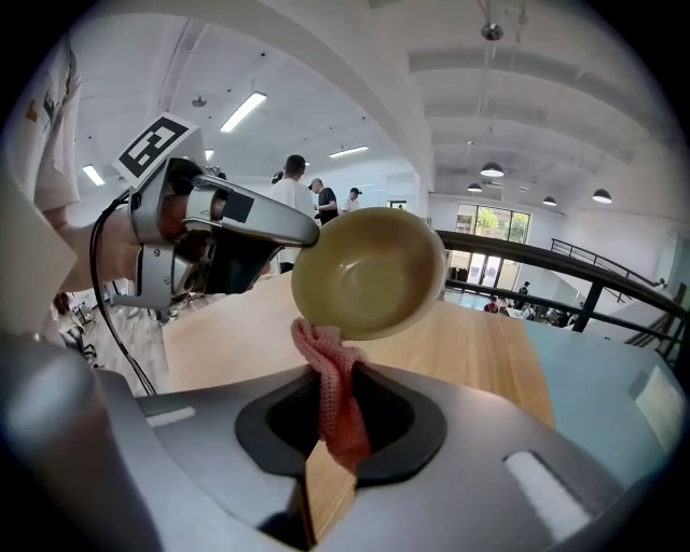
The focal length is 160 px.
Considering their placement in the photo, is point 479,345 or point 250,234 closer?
point 250,234

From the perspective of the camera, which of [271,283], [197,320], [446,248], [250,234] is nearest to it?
[250,234]

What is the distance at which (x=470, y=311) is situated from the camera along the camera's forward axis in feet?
1.777

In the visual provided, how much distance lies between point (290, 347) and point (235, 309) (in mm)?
364

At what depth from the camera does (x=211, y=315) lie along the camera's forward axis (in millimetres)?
568

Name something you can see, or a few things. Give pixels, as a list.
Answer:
- bowl [367, 275]
- pink cloth [329, 392]

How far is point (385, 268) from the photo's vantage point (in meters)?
0.150

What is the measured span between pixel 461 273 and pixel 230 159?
35.665 feet

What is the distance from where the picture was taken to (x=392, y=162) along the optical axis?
4.510m

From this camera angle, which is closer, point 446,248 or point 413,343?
point 413,343

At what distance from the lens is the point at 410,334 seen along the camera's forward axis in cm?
45.8

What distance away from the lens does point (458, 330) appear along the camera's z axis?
0.454 m

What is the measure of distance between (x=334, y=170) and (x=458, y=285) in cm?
631.0

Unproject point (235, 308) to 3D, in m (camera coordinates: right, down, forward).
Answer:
(-0.471, 0.125, 0.626)

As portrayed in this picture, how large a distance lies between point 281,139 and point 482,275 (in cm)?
1004.4

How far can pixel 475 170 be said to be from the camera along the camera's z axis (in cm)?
475.7

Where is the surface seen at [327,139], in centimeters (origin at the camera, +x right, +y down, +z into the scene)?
(-55.3, -458.9, 433.7)

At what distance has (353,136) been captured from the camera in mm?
4127
